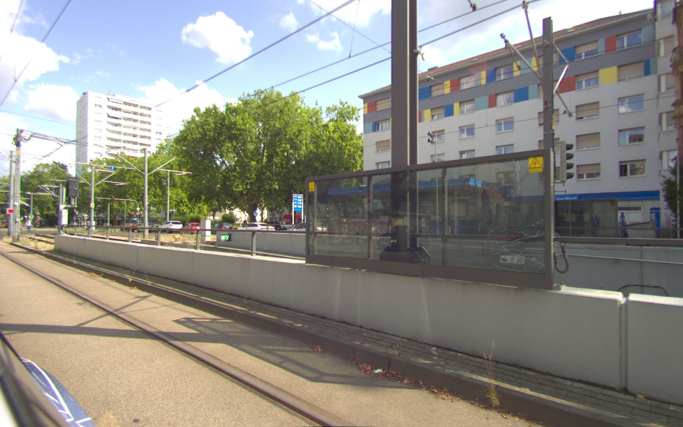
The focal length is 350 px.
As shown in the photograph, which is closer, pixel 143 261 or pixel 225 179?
pixel 143 261

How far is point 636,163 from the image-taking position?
1224 inches

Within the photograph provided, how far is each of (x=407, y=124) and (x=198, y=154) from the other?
159 ft

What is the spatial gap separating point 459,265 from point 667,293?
199 inches

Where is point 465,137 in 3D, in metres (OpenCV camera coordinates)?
(14.98, -8.44, 41.23)

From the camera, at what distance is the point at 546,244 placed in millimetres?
2956

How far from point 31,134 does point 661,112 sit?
150 feet

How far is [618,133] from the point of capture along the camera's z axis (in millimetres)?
31930

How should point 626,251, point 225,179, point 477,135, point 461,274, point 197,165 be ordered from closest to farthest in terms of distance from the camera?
point 626,251 → point 461,274 → point 477,135 → point 225,179 → point 197,165

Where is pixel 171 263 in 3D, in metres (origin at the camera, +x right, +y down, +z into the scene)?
(-3.66, 1.10, 7.90)

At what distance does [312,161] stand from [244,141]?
1248 centimetres

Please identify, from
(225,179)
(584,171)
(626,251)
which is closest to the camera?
(626,251)

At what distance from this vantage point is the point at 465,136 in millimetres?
41213

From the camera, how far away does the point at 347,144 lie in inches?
2398

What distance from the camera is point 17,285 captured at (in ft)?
26.9

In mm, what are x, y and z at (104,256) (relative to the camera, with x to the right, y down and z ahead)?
(-7237, 1325, 11067)

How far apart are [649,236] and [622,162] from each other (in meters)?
37.4

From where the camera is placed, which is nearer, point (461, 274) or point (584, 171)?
point (461, 274)

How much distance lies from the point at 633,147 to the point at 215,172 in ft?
152

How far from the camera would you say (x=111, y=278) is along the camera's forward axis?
891cm

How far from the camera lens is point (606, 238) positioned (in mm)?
2888

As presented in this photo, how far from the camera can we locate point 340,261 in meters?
14.9
